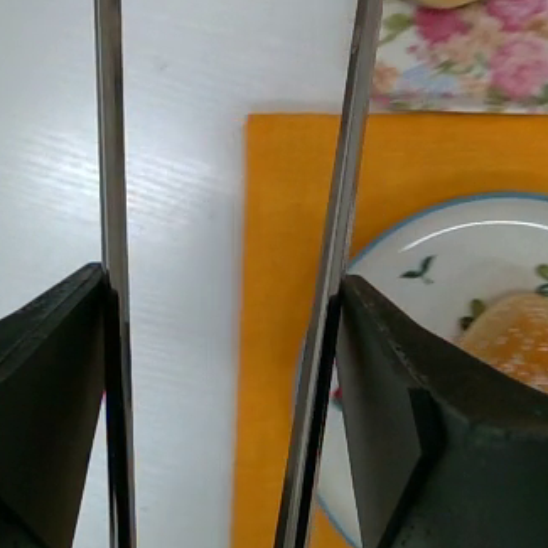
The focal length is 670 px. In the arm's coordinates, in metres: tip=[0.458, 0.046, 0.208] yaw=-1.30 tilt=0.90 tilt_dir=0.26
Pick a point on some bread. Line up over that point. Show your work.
Bread: at (523, 341)
Going straight down, the gripper lands at: (235, 246)
Offset right in the image ~ 0.127 m
Offset up in the image ~ -0.039 m
Image right, in the arm's axes = (cos(yaw), sin(yaw)) = (cos(-1.30), sin(-1.30)) = (0.267, -0.964)
Image up, in the arm's axes = (-sin(yaw), cos(yaw)) = (0.964, 0.267)
Move = offset right * image right + offset up * image up = 0.127 * (0.267, -0.964) + (-0.039) * (0.964, 0.267) = (-0.004, -0.133) m
Target = tip + move = (0.458, 0.046) + (-0.004, -0.133) = (0.454, -0.087) m
Length of the move = sqrt((-0.004)**2 + (-0.133)**2) = 0.133 m
Already lined up (within 0.02 m)? 0.133 >= 0.02, so no
